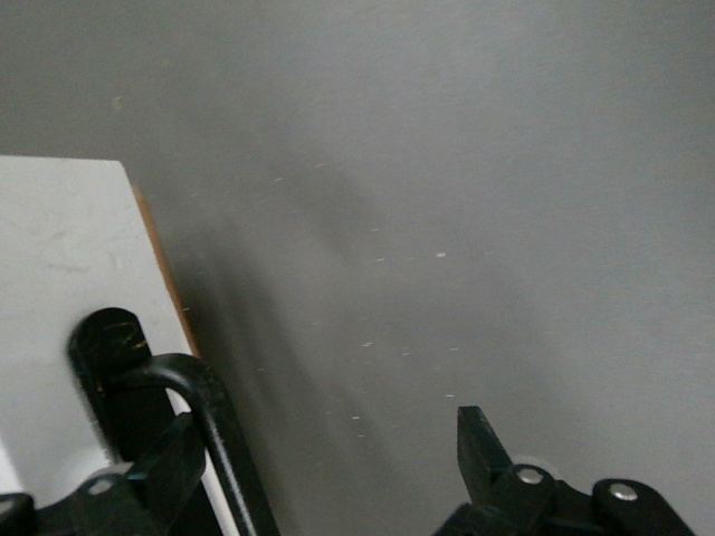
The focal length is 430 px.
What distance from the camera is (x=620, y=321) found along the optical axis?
0.260 metres

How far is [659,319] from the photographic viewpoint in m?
0.255

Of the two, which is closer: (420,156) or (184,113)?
(420,156)

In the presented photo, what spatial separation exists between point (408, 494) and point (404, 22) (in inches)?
12.38

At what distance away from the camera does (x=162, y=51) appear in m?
0.279

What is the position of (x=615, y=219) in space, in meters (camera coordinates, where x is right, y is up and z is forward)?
(0.146, 0.031, 0.247)

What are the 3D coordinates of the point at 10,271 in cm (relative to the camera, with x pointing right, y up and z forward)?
(-11.5, 0.0, 14.1)

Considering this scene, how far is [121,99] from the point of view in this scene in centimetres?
29.3

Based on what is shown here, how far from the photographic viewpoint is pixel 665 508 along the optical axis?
0.302ft

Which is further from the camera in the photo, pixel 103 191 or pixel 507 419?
pixel 507 419

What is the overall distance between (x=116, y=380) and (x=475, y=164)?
21.2 centimetres

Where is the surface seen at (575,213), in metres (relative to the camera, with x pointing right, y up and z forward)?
(0.125, 0.034, 0.251)

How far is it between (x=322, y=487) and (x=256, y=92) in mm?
288

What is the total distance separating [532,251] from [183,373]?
0.205 m

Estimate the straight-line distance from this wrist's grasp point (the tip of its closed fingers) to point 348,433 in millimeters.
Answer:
162

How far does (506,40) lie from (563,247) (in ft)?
0.399

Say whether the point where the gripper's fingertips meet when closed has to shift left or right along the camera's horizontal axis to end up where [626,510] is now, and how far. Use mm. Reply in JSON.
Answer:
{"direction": "right", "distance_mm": 66}

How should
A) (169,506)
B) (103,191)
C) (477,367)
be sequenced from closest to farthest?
1. (169,506)
2. (103,191)
3. (477,367)

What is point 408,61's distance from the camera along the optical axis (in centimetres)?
25.1

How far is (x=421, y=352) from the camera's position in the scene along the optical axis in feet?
0.953

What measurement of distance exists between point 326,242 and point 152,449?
18.2 cm

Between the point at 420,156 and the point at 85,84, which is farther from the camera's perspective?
the point at 85,84

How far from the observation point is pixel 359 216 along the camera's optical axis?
10.94 inches

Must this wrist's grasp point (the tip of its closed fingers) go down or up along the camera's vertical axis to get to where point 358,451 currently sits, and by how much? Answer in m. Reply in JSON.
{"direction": "down", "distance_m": 0.070}

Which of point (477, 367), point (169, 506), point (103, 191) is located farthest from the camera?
point (477, 367)

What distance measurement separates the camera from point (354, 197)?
0.904ft

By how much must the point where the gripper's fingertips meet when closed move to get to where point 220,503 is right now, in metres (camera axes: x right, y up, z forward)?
(-0.044, -0.028, 0.003)
